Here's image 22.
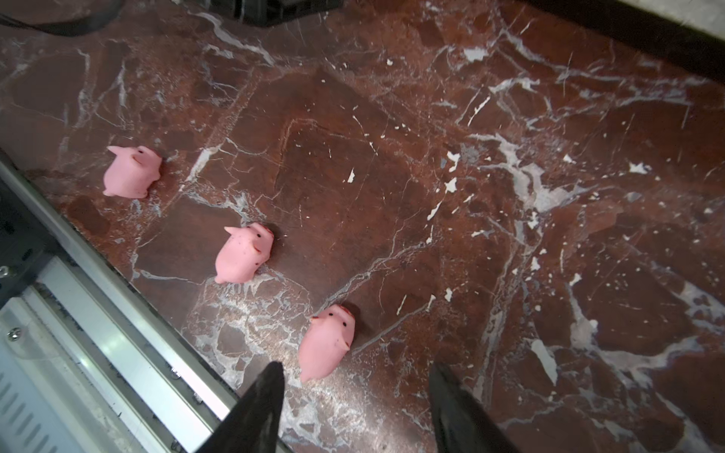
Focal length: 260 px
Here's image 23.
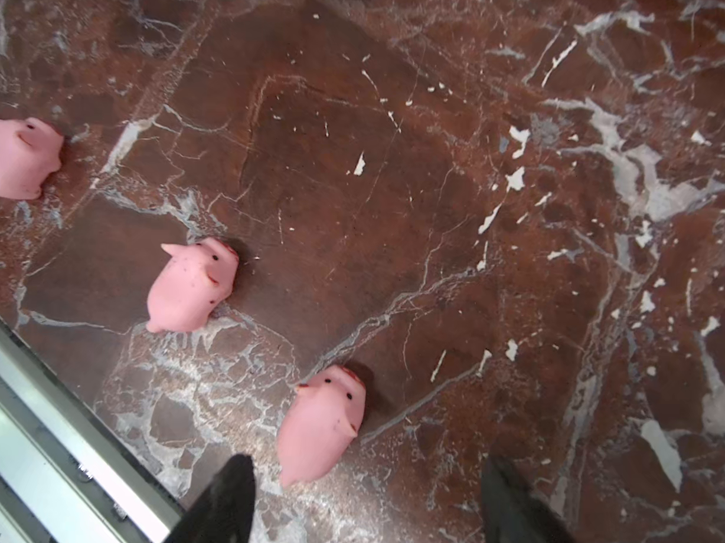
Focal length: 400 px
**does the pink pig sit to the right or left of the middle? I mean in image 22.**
left

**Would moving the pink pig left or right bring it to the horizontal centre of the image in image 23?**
right

